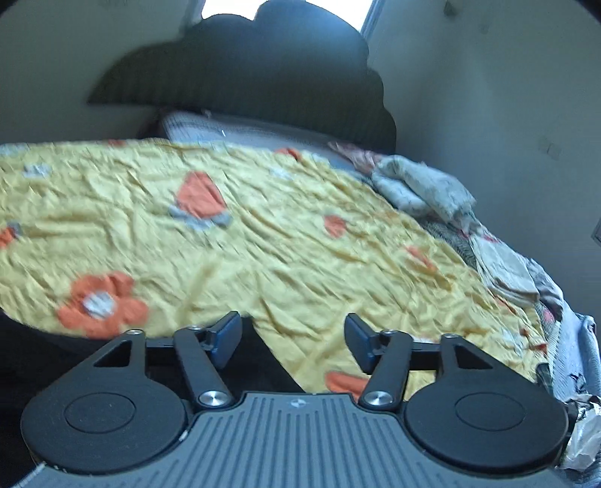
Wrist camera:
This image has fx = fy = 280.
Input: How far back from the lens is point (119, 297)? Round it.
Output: 9 inches
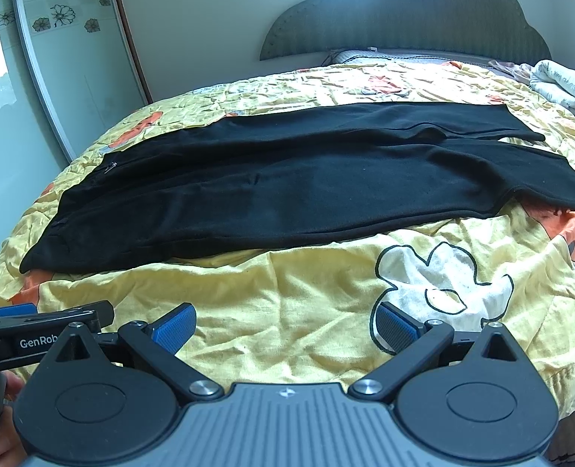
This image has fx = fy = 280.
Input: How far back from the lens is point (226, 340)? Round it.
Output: 7 inches
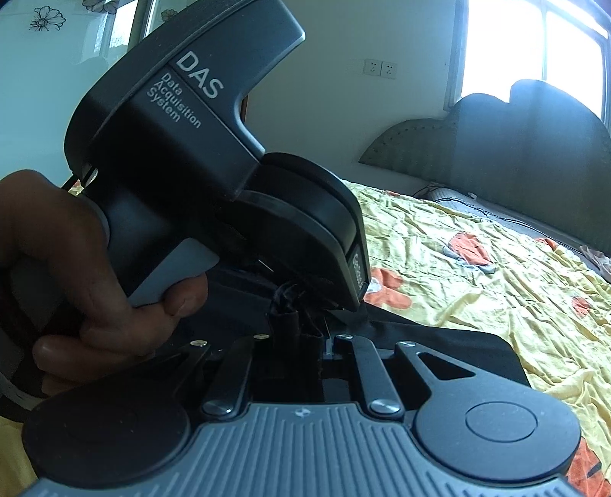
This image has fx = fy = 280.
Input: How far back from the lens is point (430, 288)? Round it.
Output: 11 inches
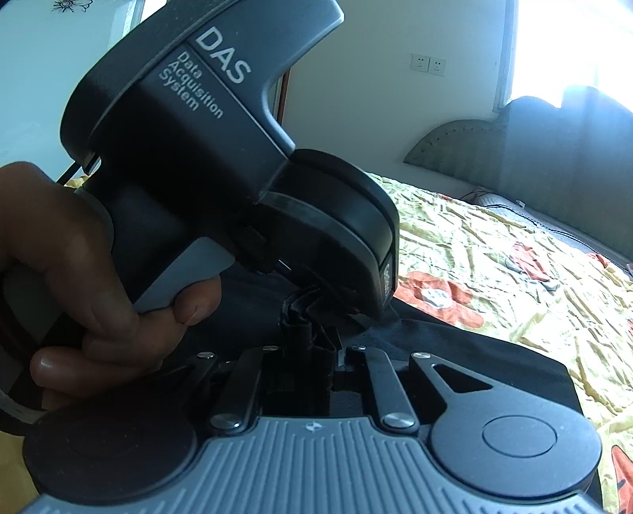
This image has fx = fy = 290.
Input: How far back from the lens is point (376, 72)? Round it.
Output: 47 inches
